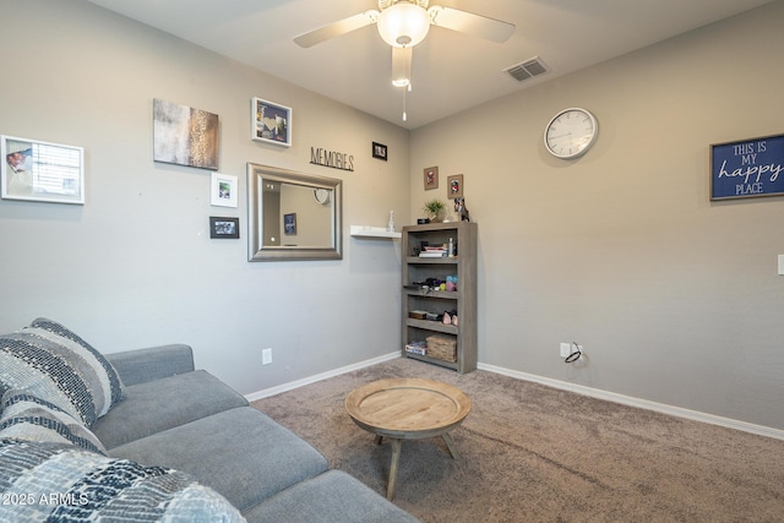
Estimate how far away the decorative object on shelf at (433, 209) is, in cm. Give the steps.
Endpoints: (434, 199), (434, 222)
Actual size ≈ 24.7 cm
Size in pixels = 222 - 199 = 23 px
Focal length ≈ 350 px
Distance from the camera = focal length * actual size / size in pixels = 350 * 24.7 / 23 = 375.9 cm
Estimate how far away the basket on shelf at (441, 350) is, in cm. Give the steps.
Endpoints: (426, 348), (456, 348)
Actual size ≈ 29.8 cm
Size in pixels = 456 - 426 = 30 px
Distance from the camera = focal length * actual size / size in pixels = 350 * 29.8 / 30 = 347.7 cm
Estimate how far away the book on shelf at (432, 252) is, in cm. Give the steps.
Endpoints: (419, 252), (447, 252)
Actual size ≈ 28.5 cm
Size in pixels = 447 - 419 = 28 px
Distance from the camera = focal length * actual size / size in pixels = 350 * 28.5 / 28 = 356.2 cm
